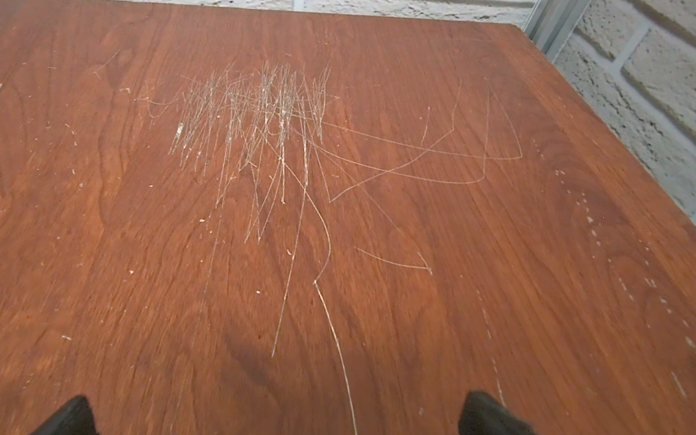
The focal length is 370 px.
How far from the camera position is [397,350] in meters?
0.19

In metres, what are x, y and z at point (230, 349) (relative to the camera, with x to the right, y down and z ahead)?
(-0.056, 0.059, 0.170)

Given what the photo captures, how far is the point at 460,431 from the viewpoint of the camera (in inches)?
4.26

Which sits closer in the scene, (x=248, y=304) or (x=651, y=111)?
(x=248, y=304)

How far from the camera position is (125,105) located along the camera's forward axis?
25.7 cm

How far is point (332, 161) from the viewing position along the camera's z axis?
26.3cm

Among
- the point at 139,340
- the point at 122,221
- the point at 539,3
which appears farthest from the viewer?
the point at 539,3

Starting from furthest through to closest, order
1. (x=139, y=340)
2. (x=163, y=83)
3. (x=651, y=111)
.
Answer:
(x=651, y=111) > (x=163, y=83) > (x=139, y=340)

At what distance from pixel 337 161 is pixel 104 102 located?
0.610ft

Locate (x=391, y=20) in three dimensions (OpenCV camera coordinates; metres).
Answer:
(0.045, -0.206, 0.420)

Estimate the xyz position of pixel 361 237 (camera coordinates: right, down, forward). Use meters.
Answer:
(0.006, 0.011, 0.227)

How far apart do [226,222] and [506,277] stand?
0.537ft

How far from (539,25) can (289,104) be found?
332 mm

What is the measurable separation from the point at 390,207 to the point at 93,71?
267 millimetres

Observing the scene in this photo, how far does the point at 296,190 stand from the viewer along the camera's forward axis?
9.40 inches

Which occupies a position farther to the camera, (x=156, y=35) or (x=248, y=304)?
(x=156, y=35)

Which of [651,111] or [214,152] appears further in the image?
[651,111]

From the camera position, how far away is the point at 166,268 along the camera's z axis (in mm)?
187

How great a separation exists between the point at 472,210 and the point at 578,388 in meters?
0.10

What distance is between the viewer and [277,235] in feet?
0.71

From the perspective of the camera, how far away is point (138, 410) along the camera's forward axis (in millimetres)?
146

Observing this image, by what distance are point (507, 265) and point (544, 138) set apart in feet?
0.44

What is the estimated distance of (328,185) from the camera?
247mm
